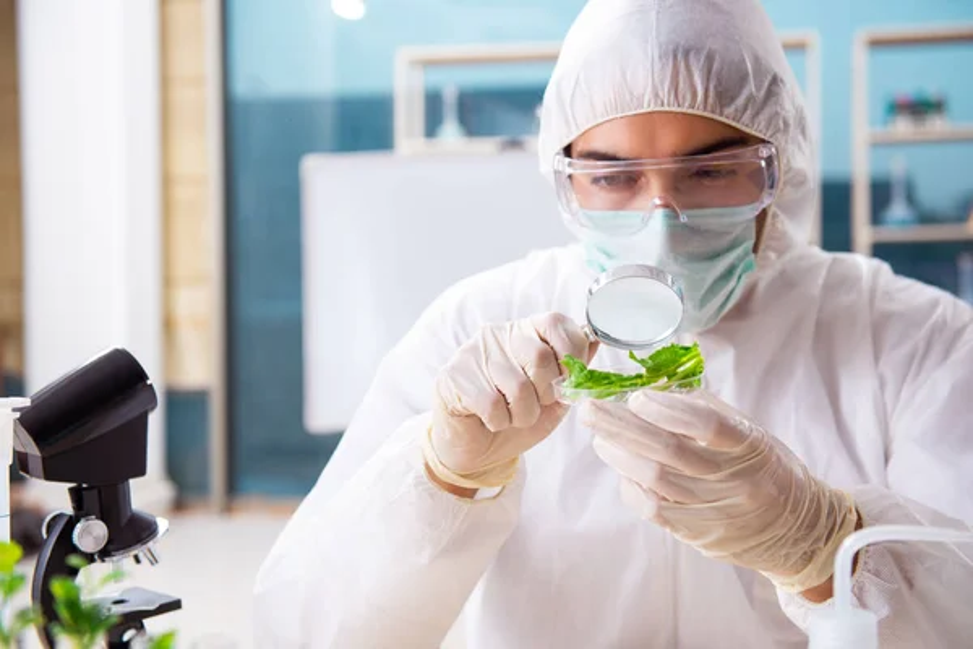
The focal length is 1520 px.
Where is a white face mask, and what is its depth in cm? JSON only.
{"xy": [680, 253], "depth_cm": 113.7}
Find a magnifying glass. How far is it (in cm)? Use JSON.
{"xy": [633, 307], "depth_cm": 97.9}
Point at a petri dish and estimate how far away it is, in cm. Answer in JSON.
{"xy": [620, 393], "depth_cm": 94.7}
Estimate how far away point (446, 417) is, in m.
1.035
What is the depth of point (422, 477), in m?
1.071
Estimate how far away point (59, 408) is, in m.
0.842
